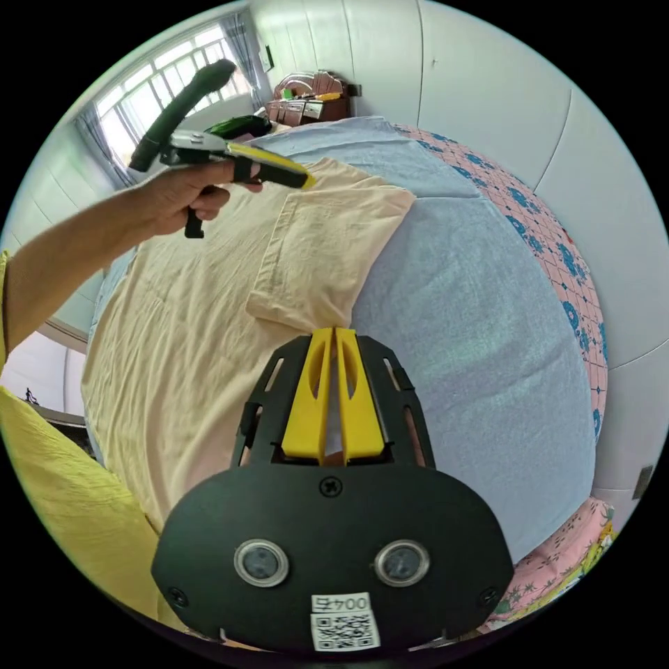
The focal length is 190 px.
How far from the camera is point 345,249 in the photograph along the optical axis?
0.222 meters

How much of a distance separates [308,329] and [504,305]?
0.234 metres

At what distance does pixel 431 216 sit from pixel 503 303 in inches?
6.36

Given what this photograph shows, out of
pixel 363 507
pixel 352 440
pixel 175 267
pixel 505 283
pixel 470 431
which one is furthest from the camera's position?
pixel 175 267

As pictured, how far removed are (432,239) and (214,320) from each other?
301 mm

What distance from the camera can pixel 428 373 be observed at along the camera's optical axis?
172mm

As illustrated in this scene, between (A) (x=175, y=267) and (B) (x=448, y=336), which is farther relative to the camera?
(A) (x=175, y=267)

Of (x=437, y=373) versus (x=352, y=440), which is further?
(x=437, y=373)

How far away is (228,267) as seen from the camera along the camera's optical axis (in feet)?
0.791

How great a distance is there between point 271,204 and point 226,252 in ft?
0.382

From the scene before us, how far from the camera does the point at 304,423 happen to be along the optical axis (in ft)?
0.220

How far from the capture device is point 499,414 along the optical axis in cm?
14.9

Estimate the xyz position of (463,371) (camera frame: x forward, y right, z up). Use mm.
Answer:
(168, 126, -32)

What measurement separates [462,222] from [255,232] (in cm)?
31.9

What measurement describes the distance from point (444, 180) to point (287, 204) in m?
0.305

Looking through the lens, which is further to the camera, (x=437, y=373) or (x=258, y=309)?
(x=258, y=309)

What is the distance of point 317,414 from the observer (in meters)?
0.070

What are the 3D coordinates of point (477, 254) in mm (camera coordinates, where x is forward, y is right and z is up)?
(210, 191, 115)

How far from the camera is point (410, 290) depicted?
201 mm

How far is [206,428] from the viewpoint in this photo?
0.561 ft

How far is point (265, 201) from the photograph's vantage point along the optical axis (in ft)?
0.932

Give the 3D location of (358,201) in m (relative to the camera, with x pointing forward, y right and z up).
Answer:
(0.246, 0.032, 0.203)

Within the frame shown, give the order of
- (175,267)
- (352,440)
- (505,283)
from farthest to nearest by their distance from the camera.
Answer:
(175,267) → (505,283) → (352,440)
